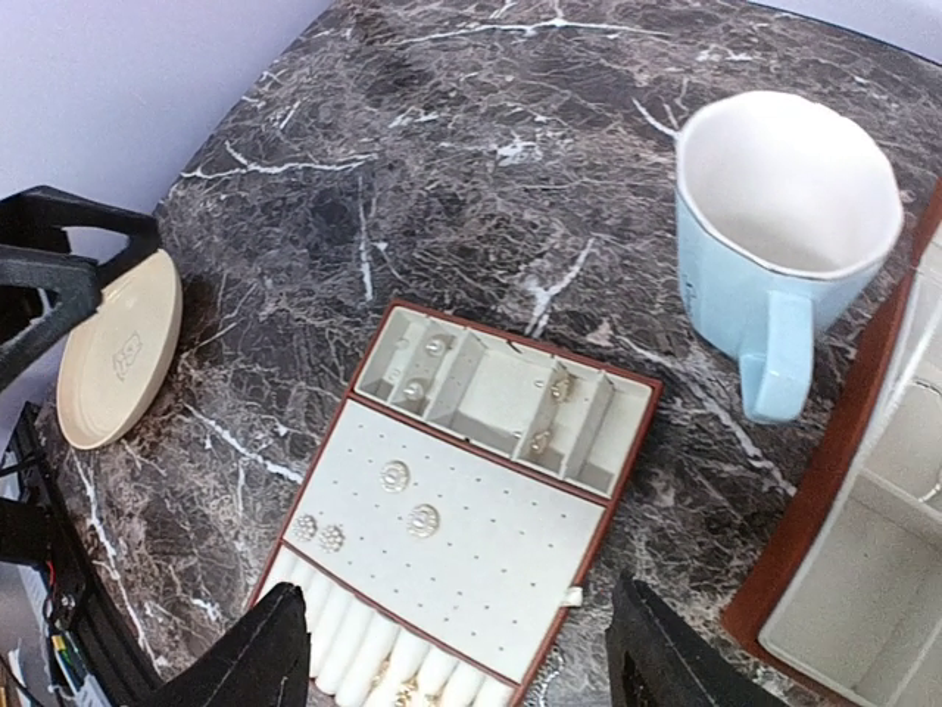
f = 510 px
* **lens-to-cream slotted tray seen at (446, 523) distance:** 227 mm
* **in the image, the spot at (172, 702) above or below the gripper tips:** below
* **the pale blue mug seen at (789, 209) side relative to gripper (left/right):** right
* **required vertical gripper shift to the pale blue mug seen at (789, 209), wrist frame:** up by 67 mm
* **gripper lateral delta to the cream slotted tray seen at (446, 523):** left by 6 mm
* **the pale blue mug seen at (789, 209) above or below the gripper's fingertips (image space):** above
